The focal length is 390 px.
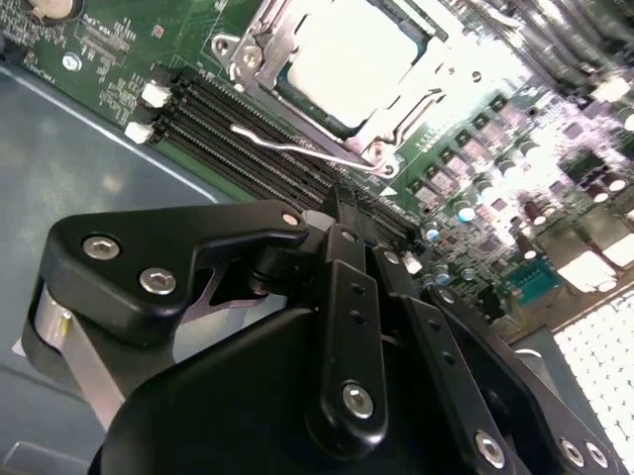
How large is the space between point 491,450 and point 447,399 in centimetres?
1.0

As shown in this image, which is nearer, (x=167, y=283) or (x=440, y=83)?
(x=167, y=283)

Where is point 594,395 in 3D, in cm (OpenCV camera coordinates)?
(12.4, 7.1, 17.2)

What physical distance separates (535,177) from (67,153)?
224 mm

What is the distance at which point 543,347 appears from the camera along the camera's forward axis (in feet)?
0.668

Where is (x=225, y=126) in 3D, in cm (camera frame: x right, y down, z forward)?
(-4.2, -5.2, 18.5)

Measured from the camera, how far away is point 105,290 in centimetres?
6.6

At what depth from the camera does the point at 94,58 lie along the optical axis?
17.3 cm

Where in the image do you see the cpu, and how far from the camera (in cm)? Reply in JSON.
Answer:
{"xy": [352, 61], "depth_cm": 16.0}

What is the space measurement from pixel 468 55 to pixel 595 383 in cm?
15.5

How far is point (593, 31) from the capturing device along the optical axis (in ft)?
0.497

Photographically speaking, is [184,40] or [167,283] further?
[184,40]

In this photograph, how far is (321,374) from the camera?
65 mm

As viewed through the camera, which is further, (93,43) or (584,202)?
(584,202)

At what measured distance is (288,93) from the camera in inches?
6.77

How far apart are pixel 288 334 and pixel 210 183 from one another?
14.4 centimetres

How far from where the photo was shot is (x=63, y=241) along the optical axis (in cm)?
6.9

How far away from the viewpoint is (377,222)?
21.0cm
